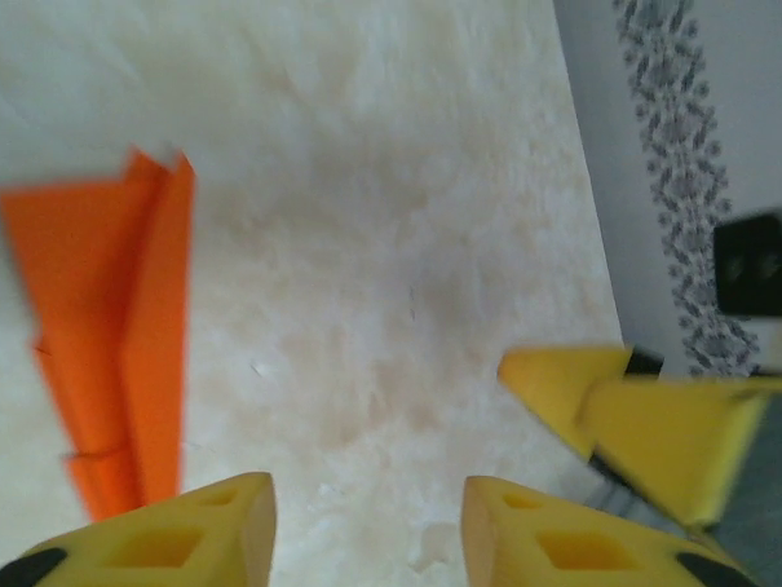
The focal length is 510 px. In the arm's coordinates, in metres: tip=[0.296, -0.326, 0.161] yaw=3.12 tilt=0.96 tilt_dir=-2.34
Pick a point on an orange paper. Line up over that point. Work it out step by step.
Orange paper: at (102, 246)
Where the gripper would land: (110, 453)
Error right in the image: about -0.011 m
Error up in the image: about 0.081 m
Image right, in the arm's axes = (cos(yaw), sin(yaw)) = (cos(3.12), sin(3.12)) = (-1.000, 0.022)
Image up, in the arm's axes = (-sin(yaw), cos(yaw)) = (-0.022, -1.000)
Move = error right * image right + error up * image up = -0.011 * (-1.000, 0.022) + 0.081 * (-0.022, -1.000) = (0.009, -0.081) m
Goal = tip + move = (0.296, -0.326) + (0.009, -0.081) = (0.305, -0.407) m
Length of the move = sqrt(0.009^2 + (-0.081)^2) = 0.081 m
Lined up to begin with (within 0.02 m)? 0.081 >= 0.02, so no
